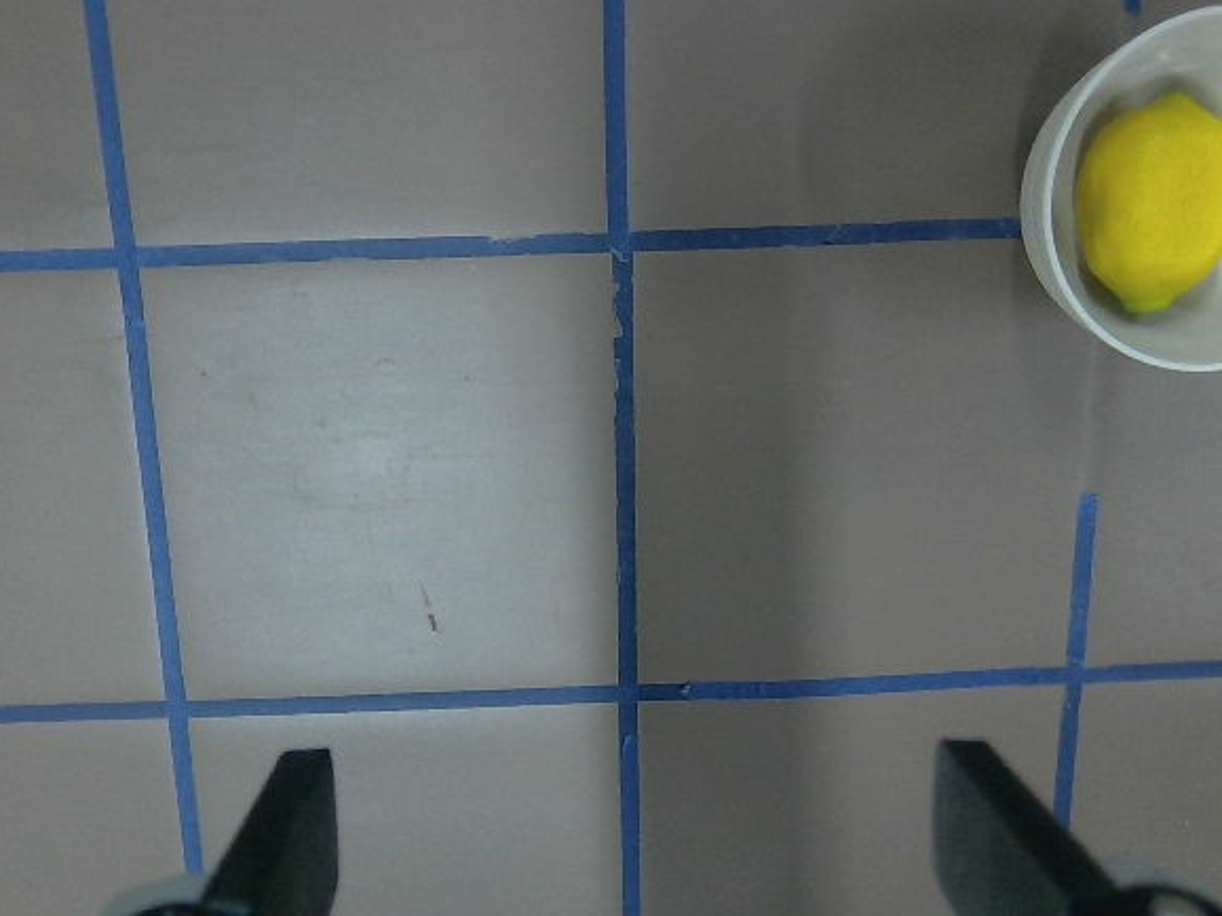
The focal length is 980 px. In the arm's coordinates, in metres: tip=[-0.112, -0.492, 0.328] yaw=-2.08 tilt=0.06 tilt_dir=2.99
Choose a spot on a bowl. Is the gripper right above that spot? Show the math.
Bowl: pixel (1176, 55)
Spot straight below the gripper: (568, 415)
Gap right in the image ≈ 0.276 m
Gap up in the image ≈ 0.163 m
Image right, in the arm's axes = (cos(yaw), sin(yaw)) = (cos(-2.08), sin(-2.08)) = (-0.487, -0.873)
Image up, in the arm's axes = (-sin(yaw), cos(yaw)) = (0.873, -0.487)
Move = gap right × image right + gap up × image up = 0.276 × (-0.487, -0.873) + 0.163 × (0.873, -0.487) = (0.008, -0.320) m
Goal = tip + move = (-0.112, -0.492) + (0.008, -0.320) = (-0.104, -0.812) m
Length of the move = √(0.008² + (-0.320)²) = 0.320 m
Lined up (within 0.02 m)? 0.320 ≥ 0.02, so no
